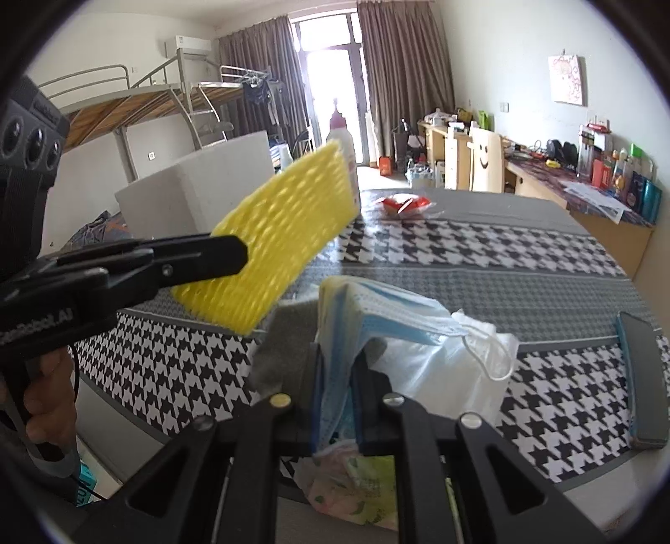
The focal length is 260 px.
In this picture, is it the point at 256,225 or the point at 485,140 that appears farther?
the point at 485,140

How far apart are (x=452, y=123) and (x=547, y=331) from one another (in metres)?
1.865

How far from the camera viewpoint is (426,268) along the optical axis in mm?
277

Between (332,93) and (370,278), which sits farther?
(332,93)

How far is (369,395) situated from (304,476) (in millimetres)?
86

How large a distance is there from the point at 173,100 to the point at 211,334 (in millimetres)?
1946

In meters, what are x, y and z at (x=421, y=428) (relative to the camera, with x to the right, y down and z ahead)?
(0.025, 0.041, 0.062)

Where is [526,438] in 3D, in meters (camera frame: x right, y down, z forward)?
(0.130, 0.104, 0.114)

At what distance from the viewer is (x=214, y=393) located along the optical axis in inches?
7.20

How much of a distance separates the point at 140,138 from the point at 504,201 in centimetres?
305.2

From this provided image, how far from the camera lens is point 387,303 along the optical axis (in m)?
0.115

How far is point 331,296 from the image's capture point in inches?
4.34

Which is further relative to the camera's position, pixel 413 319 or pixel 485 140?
pixel 485 140

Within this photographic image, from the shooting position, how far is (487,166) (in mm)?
944

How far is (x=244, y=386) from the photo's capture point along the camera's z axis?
0.188 m

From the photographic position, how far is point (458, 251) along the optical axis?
0.294 m

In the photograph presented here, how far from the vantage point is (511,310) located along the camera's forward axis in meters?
0.206

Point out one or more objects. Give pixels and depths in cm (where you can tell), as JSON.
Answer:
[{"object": "clear bag", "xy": [444, 372]}, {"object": "blue face mask", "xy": [377, 310], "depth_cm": 10.7}]
